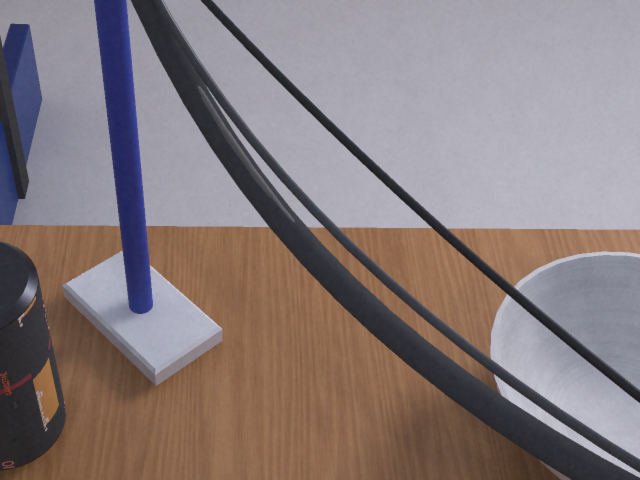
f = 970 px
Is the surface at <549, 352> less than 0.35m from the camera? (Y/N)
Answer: N
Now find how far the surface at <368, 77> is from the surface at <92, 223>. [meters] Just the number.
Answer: 0.81
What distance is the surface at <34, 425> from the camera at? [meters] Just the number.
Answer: 0.52
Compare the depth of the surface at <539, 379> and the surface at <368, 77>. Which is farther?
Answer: surface at <368, 77>
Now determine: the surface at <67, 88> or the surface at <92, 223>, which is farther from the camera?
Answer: surface at <67, 88>
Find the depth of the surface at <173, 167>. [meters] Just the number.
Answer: 2.12
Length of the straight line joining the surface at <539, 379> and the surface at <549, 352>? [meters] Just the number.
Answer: 0.02
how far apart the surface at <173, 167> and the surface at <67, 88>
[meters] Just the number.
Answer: 0.38
